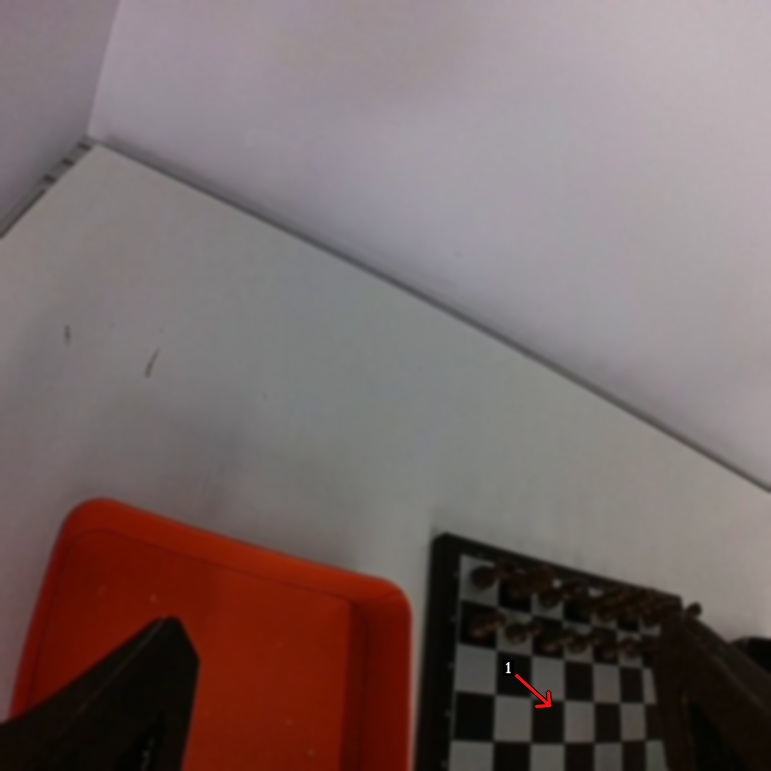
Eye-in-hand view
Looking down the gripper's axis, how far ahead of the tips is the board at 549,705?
Approximately 13.9 centimeters
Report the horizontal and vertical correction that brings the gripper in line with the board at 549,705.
Right: 8.9 centimeters / down: 26.1 centimeters
